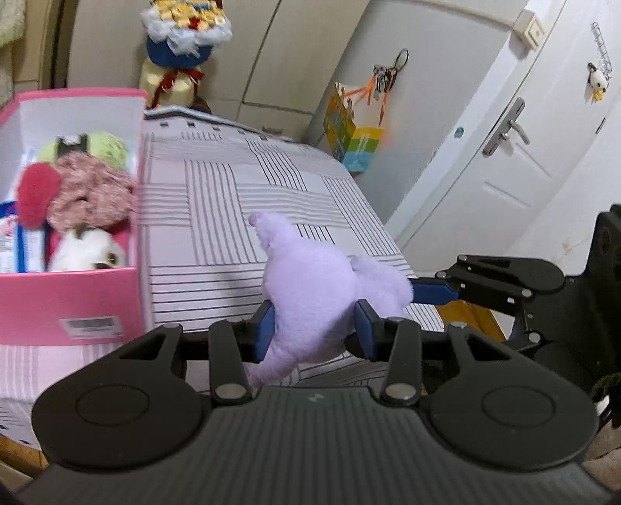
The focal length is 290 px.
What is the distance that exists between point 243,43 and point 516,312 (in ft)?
3.57

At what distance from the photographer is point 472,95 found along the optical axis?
0.60 metres

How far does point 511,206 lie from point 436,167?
22.66 inches

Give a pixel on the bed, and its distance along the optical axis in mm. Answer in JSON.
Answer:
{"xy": [217, 201], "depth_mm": 378}

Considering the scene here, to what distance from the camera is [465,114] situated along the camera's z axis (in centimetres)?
63.9

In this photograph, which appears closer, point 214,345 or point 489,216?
point 214,345

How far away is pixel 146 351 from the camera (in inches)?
3.06

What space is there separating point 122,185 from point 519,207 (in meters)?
1.39

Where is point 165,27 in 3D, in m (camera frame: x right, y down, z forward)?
(-0.359, -0.513, 0.493)

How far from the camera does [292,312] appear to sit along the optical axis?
0.485 feet

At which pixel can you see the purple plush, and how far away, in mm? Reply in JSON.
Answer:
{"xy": [322, 288], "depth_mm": 152}

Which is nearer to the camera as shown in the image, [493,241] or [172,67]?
[172,67]

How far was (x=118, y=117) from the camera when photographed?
296mm

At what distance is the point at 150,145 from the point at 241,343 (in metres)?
0.42

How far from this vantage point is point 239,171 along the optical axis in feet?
1.43

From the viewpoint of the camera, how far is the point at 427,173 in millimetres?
767

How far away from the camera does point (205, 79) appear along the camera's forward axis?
893mm

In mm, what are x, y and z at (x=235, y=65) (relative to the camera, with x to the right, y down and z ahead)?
(-287, -637, 903)

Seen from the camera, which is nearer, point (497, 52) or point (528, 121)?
point (497, 52)

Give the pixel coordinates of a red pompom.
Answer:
(37, 194)
